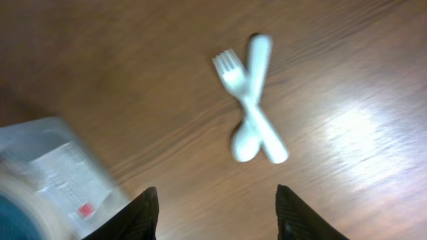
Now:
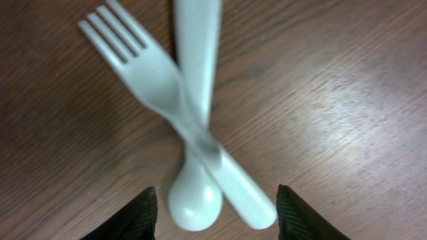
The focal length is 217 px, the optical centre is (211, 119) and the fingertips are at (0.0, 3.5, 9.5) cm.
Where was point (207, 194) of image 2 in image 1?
[251, 140]
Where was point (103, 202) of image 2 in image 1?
[200, 139]
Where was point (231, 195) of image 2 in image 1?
[263, 143]
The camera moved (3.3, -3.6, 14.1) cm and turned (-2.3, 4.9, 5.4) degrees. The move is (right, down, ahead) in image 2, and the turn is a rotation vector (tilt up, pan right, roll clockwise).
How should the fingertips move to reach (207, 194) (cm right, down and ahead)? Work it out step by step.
Same point in image 1: (251, 140)
Lens distortion: small
With the camera's turn undone = (251, 140) rotated by (2.3, -4.9, -5.4) degrees = (233, 128)
Disparity in y = 128 - 194 = -66 px
Pixels from centre = 128 - 119 = 9 px
Depth = (focal length * move down - pixels from centre * move ahead) / disparity = (217 * (-3.6) - 9 * 14.1) / (-66) = (-781.2 - 126.9) / (-66) = -908.1 / (-66) = 13.8 cm
Right of the camera = (x - centre x) * depth / focal length = (207 - 211) * 13.8 / 217 = -0.3 cm
Down from the camera = (y - centre y) * depth / focal length = (194 - 119) * 13.8 / 217 = 4.8 cm
From the fingertips = (right, down, depth) - fingertips = (-0.3, 4.8, 13.8) - (0.0, 3.5, 9.5) = (-0.3, 1.3, 4.3) cm
Between the fingers? no
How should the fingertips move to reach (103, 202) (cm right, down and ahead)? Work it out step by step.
Same point in image 1: (200, 139)
Lens distortion: small
With the camera's turn undone = (200, 139) rotated by (2.3, -4.9, -5.4) degrees = (183, 132)
Disparity in x = 183 - 103 = 80 px
Pixels from centre = 183 - 211 = -28 px
Depth = (focal length * move right - pixels from centre * move ahead) / disparity = (217 * 3.3 - (-28) * 14.1) / 80 = (716.1 - (-394.8)) / 80 = 1110.9 / 80 = 13.9 cm
Right of the camera = (x - centre x) * depth / focal length = (103 - 211) * 13.9 / 217 = -6.9 cm
Down from the camera = (y - centre y) * depth / focal length = (202 - 119) * 13.9 / 217 = 5.3 cm
From the fingertips = (right, down, depth) - fingertips = (-6.9, 5.3, 13.9) - (0.0, 3.5, 9.5) = (-6.9, 1.8, 4.4) cm
Between the fingers? no
